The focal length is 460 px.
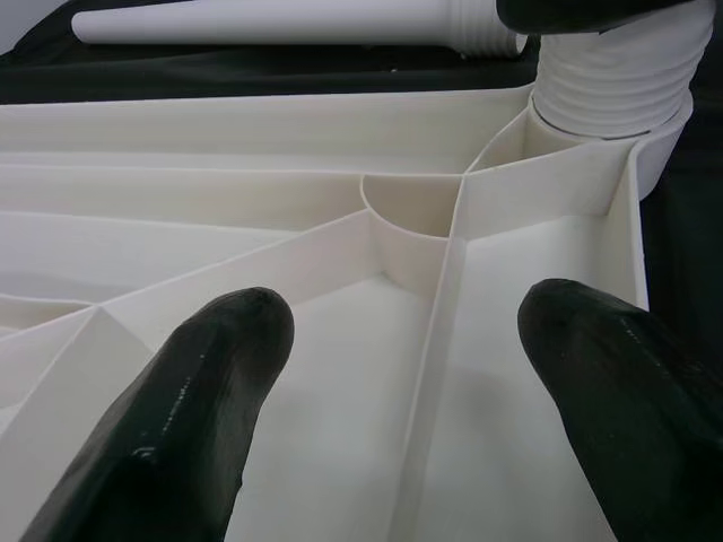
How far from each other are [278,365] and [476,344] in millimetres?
70

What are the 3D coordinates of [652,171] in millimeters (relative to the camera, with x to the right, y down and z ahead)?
(101, -36, 162)

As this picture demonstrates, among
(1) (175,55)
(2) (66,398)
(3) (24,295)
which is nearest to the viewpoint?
(2) (66,398)

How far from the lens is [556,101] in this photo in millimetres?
158

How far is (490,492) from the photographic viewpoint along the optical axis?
0.377ft

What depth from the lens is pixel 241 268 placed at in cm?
16.1

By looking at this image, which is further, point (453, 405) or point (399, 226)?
point (399, 226)

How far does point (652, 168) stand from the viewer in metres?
0.161

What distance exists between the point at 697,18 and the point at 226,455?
0.518 feet

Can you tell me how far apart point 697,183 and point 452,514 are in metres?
0.149

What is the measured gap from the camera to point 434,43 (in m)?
0.273

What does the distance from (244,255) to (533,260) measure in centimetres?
10.1

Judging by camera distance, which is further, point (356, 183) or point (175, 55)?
point (175, 55)

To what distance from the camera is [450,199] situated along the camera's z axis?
0.161 metres

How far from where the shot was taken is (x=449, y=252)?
14.4 cm

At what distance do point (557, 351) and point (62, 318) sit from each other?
0.155m

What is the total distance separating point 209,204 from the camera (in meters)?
0.204

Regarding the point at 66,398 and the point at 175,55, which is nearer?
the point at 66,398

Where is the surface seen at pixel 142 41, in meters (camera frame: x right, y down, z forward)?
(-0.180, -0.186, 0.369)

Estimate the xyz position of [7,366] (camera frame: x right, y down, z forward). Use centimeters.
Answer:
(-12.5, 3.3, 16.0)

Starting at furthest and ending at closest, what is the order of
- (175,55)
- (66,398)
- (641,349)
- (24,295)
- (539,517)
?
(175,55) → (24,295) → (66,398) → (539,517) → (641,349)

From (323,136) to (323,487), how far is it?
0.152 metres

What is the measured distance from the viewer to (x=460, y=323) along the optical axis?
0.151 meters
